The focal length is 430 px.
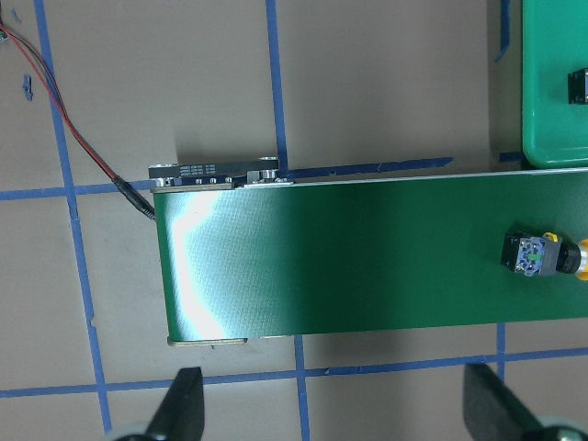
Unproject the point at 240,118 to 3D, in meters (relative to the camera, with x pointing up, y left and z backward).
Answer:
(0.112, 0.061, -0.463)

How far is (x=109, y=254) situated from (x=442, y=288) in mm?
364

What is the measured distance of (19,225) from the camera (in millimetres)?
480

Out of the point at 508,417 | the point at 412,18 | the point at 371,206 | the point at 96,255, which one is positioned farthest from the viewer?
the point at 96,255

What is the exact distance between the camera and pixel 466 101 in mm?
462

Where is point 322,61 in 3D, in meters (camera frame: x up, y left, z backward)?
(0.172, -0.028, -0.454)

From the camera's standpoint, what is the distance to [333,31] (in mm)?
449

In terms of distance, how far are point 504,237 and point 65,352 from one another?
0.505m

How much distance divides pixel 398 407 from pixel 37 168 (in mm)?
502

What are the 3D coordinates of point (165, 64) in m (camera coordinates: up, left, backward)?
(0.168, 0.139, -0.453)

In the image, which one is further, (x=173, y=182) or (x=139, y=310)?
(x=139, y=310)

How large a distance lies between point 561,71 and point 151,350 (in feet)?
1.827

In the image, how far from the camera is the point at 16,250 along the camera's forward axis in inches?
19.06

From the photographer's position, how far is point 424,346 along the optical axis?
1.664 feet

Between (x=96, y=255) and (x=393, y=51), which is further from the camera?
(x=96, y=255)

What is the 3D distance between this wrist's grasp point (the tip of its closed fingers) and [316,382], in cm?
37.9

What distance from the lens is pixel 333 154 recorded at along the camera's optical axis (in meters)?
0.470

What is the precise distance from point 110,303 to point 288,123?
11.46 inches

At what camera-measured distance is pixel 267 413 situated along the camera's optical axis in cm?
52.0

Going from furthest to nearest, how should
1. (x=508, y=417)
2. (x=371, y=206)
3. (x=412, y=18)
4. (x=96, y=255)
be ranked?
(x=96, y=255) → (x=412, y=18) → (x=371, y=206) → (x=508, y=417)

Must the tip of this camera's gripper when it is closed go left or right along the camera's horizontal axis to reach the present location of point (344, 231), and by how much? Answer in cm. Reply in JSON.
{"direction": "right", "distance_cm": 3.3}

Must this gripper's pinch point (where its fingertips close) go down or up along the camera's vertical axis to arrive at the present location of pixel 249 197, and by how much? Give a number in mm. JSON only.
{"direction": "up", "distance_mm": 81}

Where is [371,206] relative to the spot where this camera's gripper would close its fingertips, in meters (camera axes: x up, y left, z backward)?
(0.073, -0.059, -0.246)

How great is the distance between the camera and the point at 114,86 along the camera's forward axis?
0.456m

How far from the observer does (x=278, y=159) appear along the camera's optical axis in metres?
0.470

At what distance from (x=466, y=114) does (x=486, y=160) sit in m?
0.056

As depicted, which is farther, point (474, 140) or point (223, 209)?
point (474, 140)
